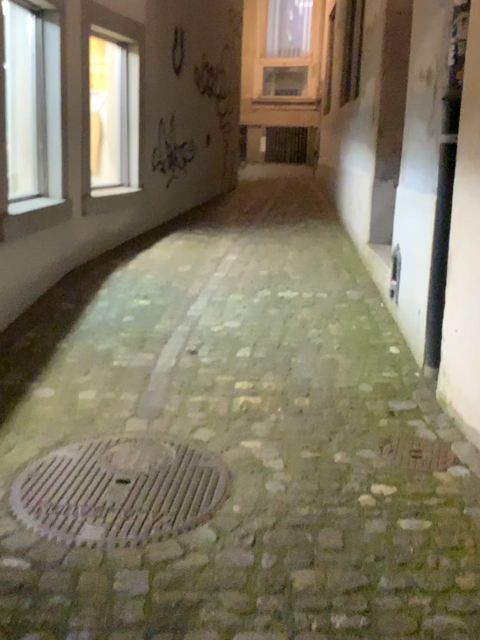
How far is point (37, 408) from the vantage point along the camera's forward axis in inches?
116

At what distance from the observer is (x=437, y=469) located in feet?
8.35

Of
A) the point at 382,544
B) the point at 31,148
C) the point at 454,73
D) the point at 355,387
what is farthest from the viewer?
the point at 31,148

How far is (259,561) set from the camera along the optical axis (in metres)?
2.02

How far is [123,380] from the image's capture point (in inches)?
128

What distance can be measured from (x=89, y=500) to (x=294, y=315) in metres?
2.05

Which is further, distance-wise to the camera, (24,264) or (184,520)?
(24,264)

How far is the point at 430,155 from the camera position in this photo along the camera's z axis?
10.7ft

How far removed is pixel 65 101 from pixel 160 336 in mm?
1939

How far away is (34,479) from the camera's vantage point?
2.44 meters

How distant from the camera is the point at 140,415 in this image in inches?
116

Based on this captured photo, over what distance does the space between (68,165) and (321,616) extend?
12.2 feet

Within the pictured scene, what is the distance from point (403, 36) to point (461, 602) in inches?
122

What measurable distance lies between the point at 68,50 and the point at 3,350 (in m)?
2.26

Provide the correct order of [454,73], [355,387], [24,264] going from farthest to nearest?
[24,264], [355,387], [454,73]

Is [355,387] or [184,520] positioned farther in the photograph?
[355,387]

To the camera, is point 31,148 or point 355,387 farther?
point 31,148

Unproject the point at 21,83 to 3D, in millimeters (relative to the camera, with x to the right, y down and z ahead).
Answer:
(-1337, -1438, 4349)

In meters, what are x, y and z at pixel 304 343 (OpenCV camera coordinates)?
(0.33, 0.12, 3.72)

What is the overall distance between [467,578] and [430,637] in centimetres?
26

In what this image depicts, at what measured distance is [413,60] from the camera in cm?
362

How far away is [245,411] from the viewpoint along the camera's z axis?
298 cm

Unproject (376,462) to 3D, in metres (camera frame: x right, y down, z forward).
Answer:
(0.47, 0.50, 2.58)
